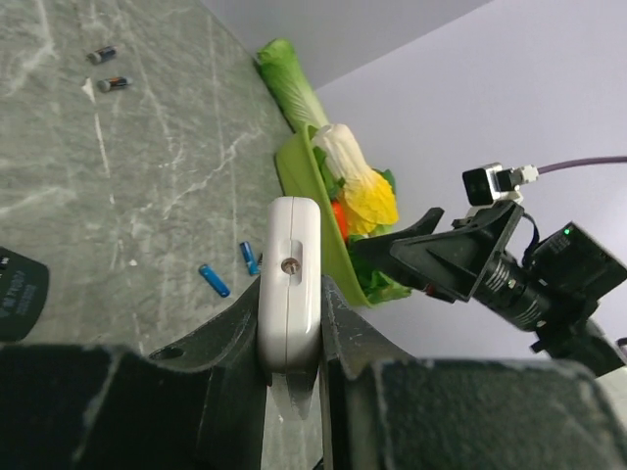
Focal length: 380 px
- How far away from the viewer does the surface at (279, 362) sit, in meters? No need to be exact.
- Roughly 0.08 meters from the viewpoint.
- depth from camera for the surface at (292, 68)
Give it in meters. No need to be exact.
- It's 0.77 meters away.
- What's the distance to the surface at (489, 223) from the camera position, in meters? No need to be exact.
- Around 0.33 meters.
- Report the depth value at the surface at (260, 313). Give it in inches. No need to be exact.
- The surface at (260, 313) sits about 4 inches away.
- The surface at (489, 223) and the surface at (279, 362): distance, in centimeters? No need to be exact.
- 30 centimeters
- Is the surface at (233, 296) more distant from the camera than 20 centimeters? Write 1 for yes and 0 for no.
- 1
